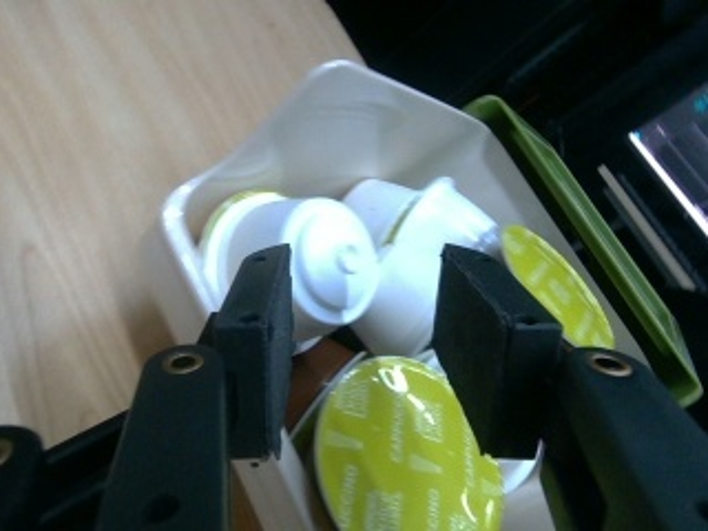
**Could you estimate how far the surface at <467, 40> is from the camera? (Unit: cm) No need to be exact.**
Maybe 137 centimetres.

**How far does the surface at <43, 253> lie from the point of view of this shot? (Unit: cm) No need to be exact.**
Around 16 centimetres.

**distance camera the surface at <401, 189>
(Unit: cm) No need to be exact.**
Its depth is about 19 centimetres.

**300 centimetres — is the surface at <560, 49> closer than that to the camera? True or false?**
True.

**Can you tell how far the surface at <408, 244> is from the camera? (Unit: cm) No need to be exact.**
I'd say 17 centimetres.

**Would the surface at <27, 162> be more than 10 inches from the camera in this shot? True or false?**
False.

